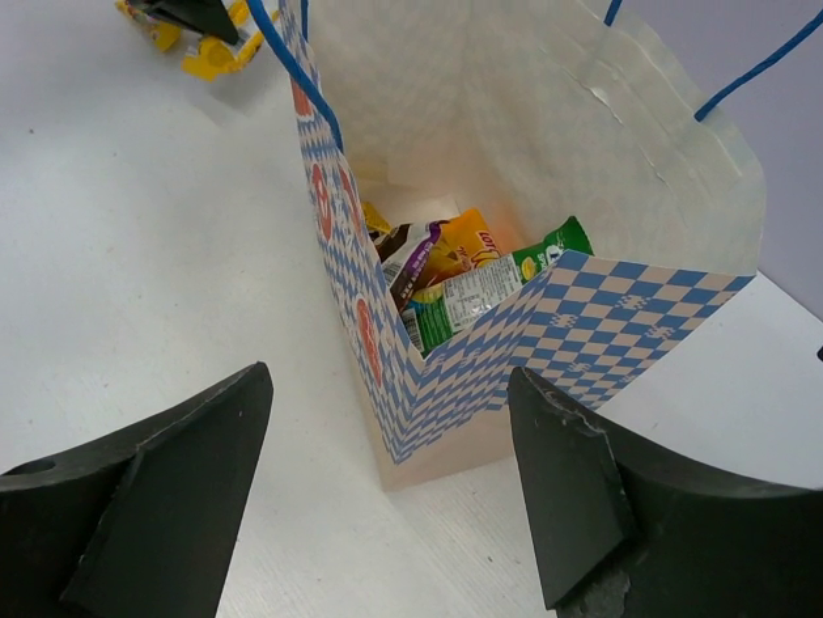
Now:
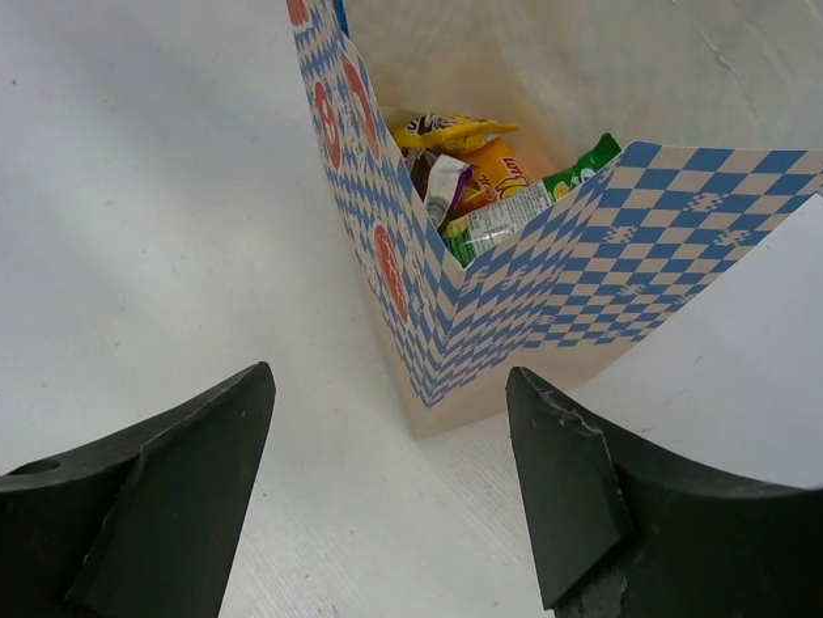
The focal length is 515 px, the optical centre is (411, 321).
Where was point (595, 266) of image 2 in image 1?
[545, 344]
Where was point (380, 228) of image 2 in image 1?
[361, 301]
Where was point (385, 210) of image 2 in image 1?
[366, 288]
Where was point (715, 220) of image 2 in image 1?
[643, 317]
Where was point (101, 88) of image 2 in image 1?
[112, 143]
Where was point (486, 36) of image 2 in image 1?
[467, 126]
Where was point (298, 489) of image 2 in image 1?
[270, 534]
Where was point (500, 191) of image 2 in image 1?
[475, 263]
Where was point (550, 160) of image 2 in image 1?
[520, 236]
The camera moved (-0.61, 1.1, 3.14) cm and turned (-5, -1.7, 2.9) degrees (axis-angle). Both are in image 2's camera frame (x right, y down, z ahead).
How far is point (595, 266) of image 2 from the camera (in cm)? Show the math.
Same point in image 1: (545, 344)
Lens distortion: small
Corrected for the turn = (545, 344) rotated by (5, 1.7, -2.9) degrees = (561, 292)
Shift in x = 561 - 595 = -34 px
Pixels from centre = 561 - 411 = 150 px
Depth = (focal length × move right - pixels from centre × move ahead) / shift = (515 × (-0.61) - 150 × 3.14) / (-34) = (-314.15 - 471) / (-34) = -785.15 / (-34) = 23.1 cm
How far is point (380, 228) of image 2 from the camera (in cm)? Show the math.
Same point in image 1: (361, 301)
Lens distortion: small
Corrected for the turn = (361, 301) rotated by (5, 1.7, -2.9) degrees = (374, 258)
Shift in y = 258 - 228 = 30 px
Pixels from centre = 258 - 321 = -63 px
Depth = (focal length × move down - pixels from centre × move ahead) / shift = (515 × 1.1 - (-63) × 3.14) / 30 = (566.5 - (-197.82)) / 30 = 764.32 / 30 = 25.5 cm
